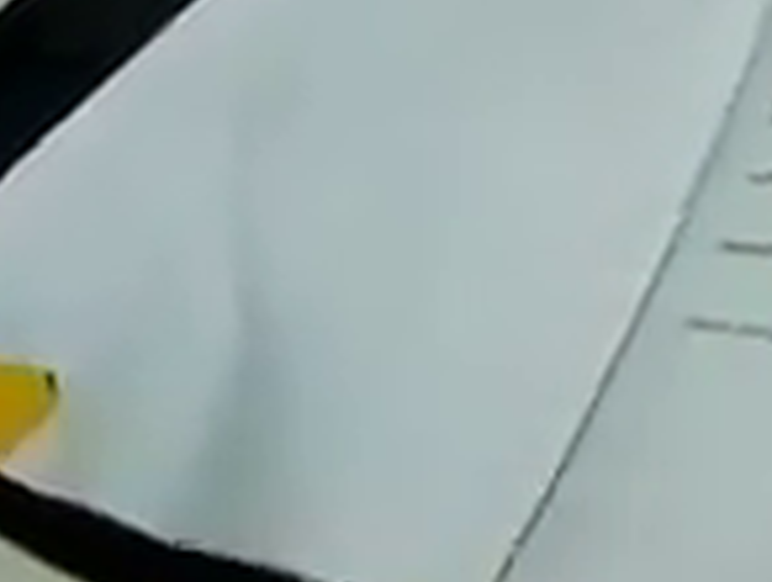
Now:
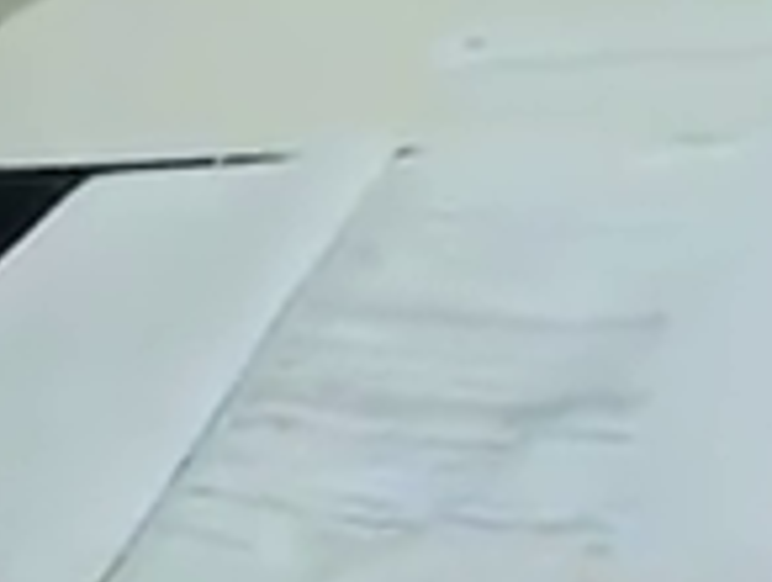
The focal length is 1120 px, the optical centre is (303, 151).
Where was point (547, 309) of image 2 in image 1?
out of view
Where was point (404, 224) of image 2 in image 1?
out of view
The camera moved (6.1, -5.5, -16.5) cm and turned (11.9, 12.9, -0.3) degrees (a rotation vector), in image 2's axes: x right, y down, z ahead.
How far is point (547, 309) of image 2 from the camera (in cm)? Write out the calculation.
In image 1: out of view, so can't triangulate
Depth ≈ 37.0 cm
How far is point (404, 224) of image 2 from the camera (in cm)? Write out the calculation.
In image 1: out of view, so can't triangulate
Depth ≈ 44.6 cm
